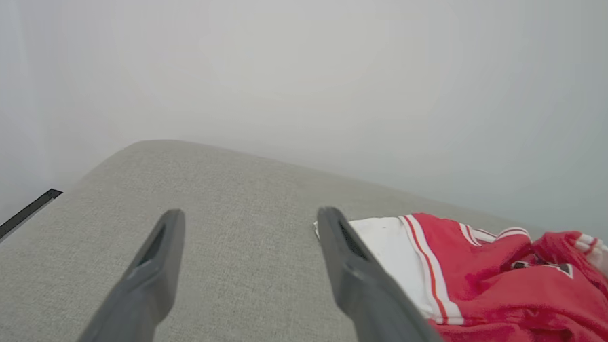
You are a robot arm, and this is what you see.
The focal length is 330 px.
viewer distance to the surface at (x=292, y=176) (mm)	440
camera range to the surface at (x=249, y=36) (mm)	525
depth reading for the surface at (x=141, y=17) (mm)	507
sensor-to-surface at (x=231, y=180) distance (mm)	408
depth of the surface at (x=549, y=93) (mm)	583
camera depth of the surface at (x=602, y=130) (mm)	608
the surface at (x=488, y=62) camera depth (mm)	555
